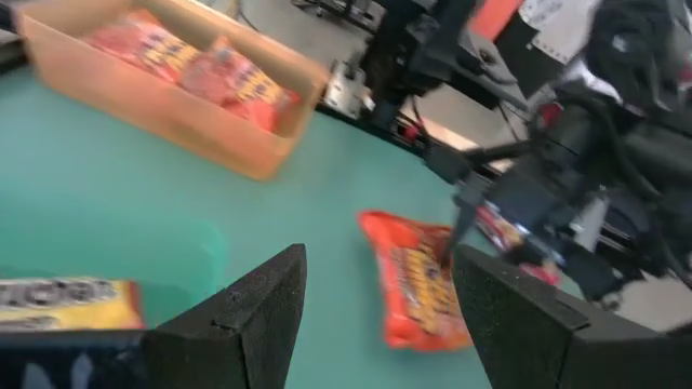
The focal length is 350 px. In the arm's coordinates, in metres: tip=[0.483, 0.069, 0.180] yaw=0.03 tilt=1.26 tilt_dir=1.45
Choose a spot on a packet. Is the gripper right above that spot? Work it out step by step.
Packet: pixel (424, 319)
Spot straight below the gripper: below the image
Gap right in the image ~ 0.121 m
Gap up in the image ~ 0.085 m
Image right, in the arm's axes = (cos(yaw), sin(yaw)) = (cos(0.03), sin(0.03)) = (1.000, 0.030)
Image up, in the arm's axes = (-sin(yaw), cos(yaw)) = (-0.030, 1.000)
Move = gap right * image right + gap up * image up = 0.121 * (1.000, 0.030) + 0.085 * (-0.030, 1.000) = (0.118, 0.089) m
New position = tip + move = (0.483, 0.069) + (0.118, 0.089) = (0.601, 0.158) m
Length of the move = sqrt(0.118**2 + 0.089**2) = 0.148 m
Lined up (within 0.02 m)? 0.148 >= 0.02, so no
